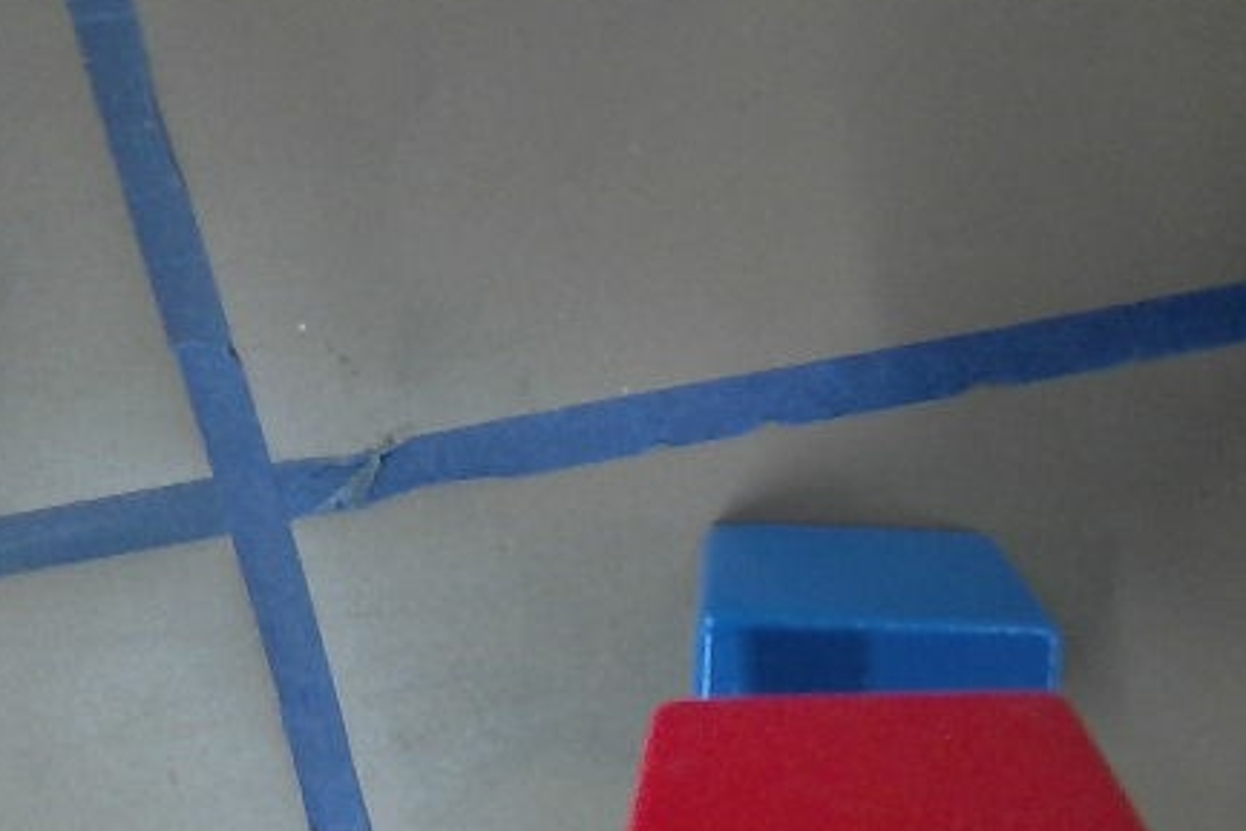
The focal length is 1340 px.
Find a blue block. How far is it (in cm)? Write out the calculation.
Location: (812, 611)
Endpoints: (703, 611), (1043, 611)
Size in the image = 1043 - 703 = 340 px
Actual size: about 4.8 cm
Depth = focal length * actual size / size in the image = 1340 * 4.8 / 340 = 18.9 cm
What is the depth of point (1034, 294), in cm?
21.9
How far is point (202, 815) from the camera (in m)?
0.24
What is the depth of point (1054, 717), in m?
0.15
